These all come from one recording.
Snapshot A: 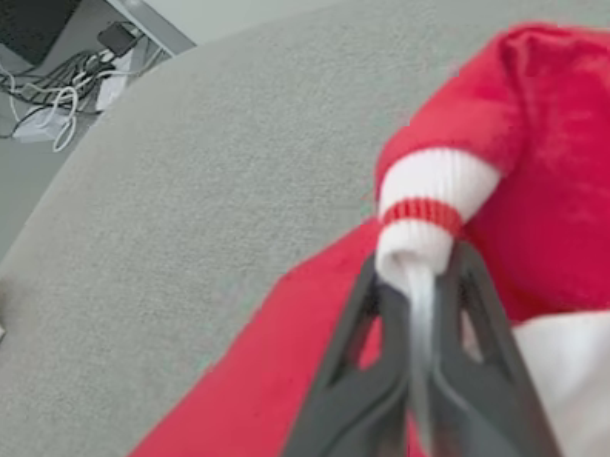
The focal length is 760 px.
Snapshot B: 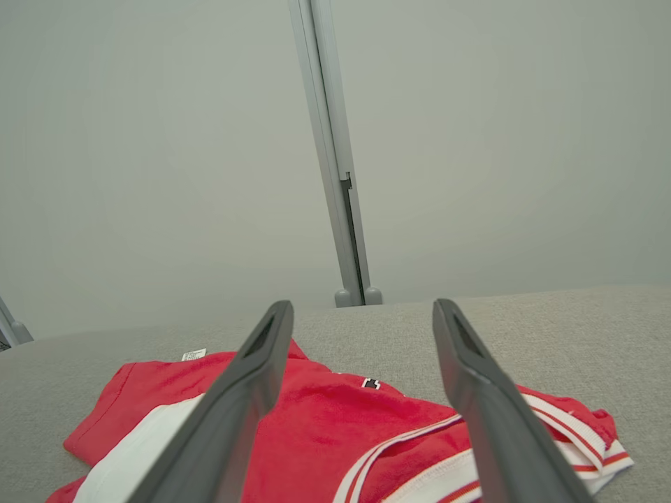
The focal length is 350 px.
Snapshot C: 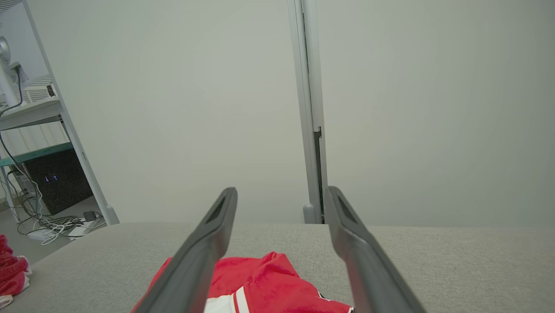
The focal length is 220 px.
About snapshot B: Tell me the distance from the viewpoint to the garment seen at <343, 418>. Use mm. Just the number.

239

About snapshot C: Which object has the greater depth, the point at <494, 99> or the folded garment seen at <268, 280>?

point at <494, 99>

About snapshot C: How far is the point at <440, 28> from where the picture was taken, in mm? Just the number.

523

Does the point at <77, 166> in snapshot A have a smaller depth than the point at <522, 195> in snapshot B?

yes

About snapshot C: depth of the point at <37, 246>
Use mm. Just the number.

1199

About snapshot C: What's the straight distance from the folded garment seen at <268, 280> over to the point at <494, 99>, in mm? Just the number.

680

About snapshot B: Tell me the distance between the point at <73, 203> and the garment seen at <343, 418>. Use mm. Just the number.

897

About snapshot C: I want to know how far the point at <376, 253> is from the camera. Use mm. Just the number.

67

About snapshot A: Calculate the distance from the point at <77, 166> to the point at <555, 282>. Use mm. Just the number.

491

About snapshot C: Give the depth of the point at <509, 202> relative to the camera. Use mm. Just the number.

577

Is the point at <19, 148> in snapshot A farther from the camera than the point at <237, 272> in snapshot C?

yes

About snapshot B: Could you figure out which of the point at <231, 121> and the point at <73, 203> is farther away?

point at <73, 203>

